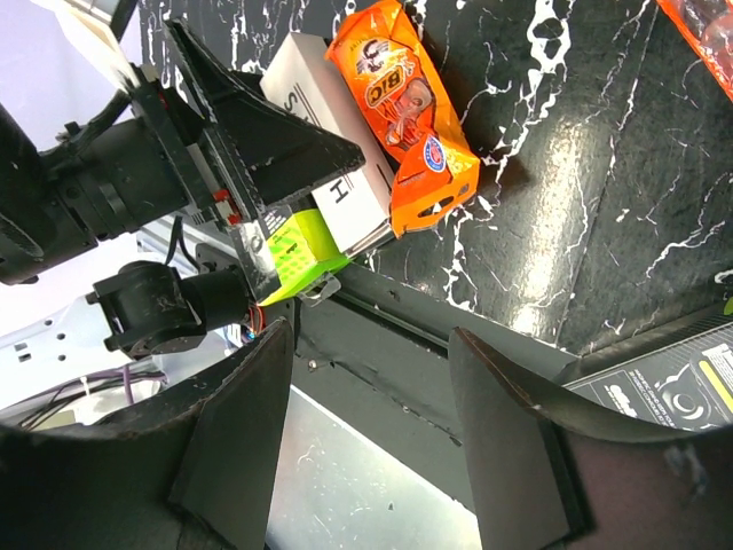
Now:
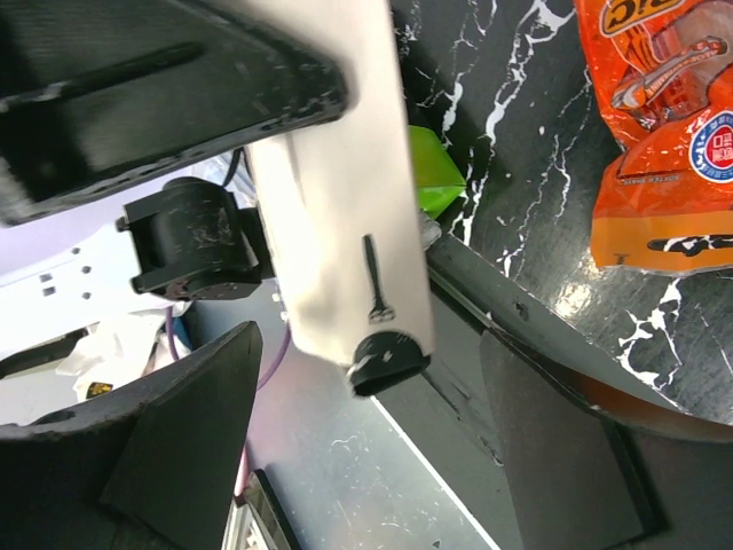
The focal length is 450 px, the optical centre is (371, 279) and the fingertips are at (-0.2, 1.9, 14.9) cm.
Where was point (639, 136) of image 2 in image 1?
[402, 157]
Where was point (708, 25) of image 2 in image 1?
[414, 92]
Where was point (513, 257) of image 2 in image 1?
[373, 256]
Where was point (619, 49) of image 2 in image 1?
[380, 113]
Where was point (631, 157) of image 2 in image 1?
[401, 170]
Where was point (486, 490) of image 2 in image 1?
[406, 438]
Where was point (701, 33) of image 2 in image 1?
[412, 97]
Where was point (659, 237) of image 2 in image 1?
[421, 209]
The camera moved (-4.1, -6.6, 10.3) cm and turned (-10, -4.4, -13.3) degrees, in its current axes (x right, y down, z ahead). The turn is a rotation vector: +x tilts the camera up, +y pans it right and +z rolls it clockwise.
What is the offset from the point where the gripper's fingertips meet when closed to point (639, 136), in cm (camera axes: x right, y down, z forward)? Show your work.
In image 1: (402, 157)
Lens distortion: small
Corrected for the turn = (402, 157) rotated by (10, 4.4, 13.3) degrees = (479, 82)
Parallax in x = 479 - 639 = -160 px
Pixels from centre = 479 - 371 = 108 px
Depth = (focal length * move right - pixels from centre * move ahead) / parallax = (450 * (-4.1) - 108 * 10.3) / (-160) = (-1845 - 1112.4) / (-160) = -2957.4 / (-160) = 18.5 cm
Right of the camera: about 11.2 cm
Down from the camera: about -5.9 cm
From the fingertips = (right, down, depth) - fingertips = (11.2, -5.9, 18.5) - (-0.2, 1.9, 14.9) = (11.4, -7.8, 3.6) cm
Would closing now pinch that exact spot? no
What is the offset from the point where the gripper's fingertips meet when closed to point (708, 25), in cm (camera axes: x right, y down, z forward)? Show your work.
In image 1: (414, 92)
Lens distortion: small
Corrected for the turn = (414, 92) rotated by (10, 4.4, 13.3) degrees = (511, 10)
Parallax in x = 511 - 708 = -197 px
Pixels from centre = 511 - 371 = 140 px
Depth = (focal length * move right - pixels from centre * move ahead) / parallax = (450 * (-4.1) - 140 * 10.3) / (-197) = (-1845 - 1442) / (-197) = -3287 / (-197) = 16.7 cm
Right of the camera: about 12.7 cm
Down from the camera: about -9.6 cm
From the fingertips = (right, down, depth) - fingertips = (12.7, -9.6, 16.7) - (-0.2, 1.9, 14.9) = (12.9, -11.5, 1.8) cm
Would closing now pinch that exact spot? no
